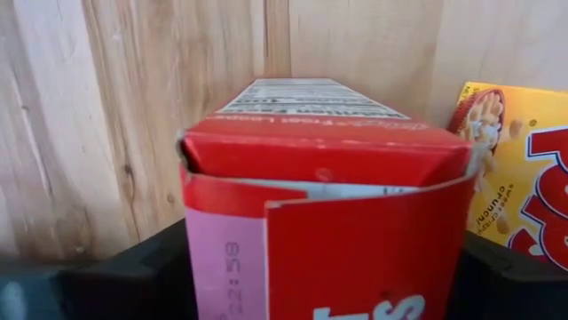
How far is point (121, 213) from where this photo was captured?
7.01 inches

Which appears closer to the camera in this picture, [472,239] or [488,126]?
[472,239]

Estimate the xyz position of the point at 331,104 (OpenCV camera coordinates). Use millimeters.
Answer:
(13, -16, 80)

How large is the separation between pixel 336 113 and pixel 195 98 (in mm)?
113

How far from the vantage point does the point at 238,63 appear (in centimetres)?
15.3

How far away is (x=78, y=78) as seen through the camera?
15.1 centimetres

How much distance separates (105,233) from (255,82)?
136mm

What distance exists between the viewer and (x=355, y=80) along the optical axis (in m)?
0.159

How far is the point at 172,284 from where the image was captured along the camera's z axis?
6.0cm

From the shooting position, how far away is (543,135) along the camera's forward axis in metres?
0.106

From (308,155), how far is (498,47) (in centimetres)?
17.1

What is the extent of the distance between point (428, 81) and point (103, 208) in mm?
207

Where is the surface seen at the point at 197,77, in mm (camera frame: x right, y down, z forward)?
(-47, -45, 154)

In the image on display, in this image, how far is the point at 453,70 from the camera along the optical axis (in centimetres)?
15.9

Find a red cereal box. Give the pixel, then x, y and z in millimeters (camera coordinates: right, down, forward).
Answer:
(328, 179), at (7, 3, 45)

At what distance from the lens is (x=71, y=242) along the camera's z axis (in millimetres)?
183

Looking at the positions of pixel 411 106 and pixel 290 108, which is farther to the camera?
pixel 411 106
